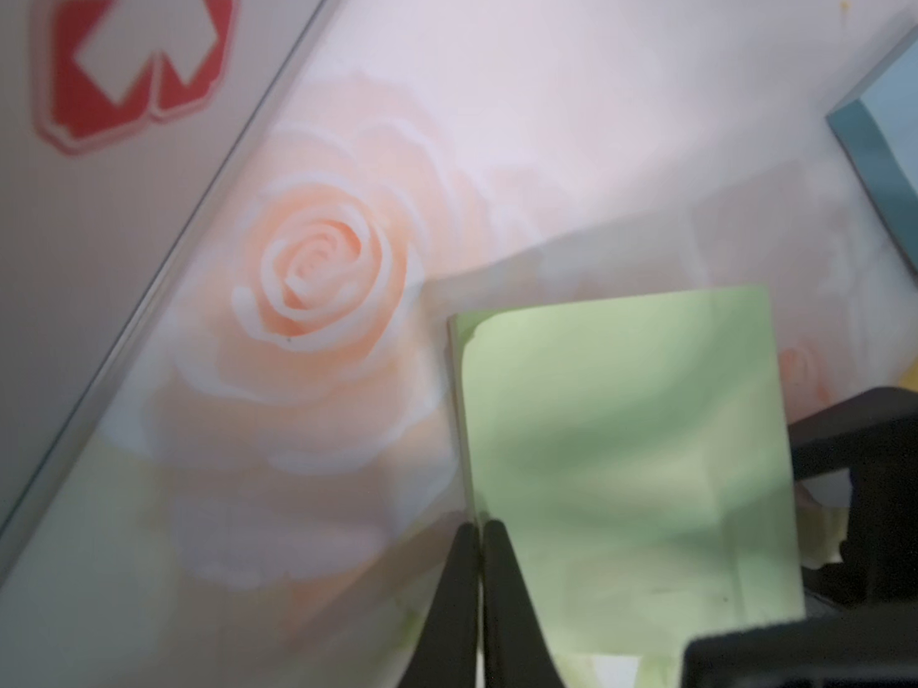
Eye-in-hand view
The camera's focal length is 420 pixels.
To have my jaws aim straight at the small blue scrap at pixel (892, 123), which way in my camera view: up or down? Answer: up
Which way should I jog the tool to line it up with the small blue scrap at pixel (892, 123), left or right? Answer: right
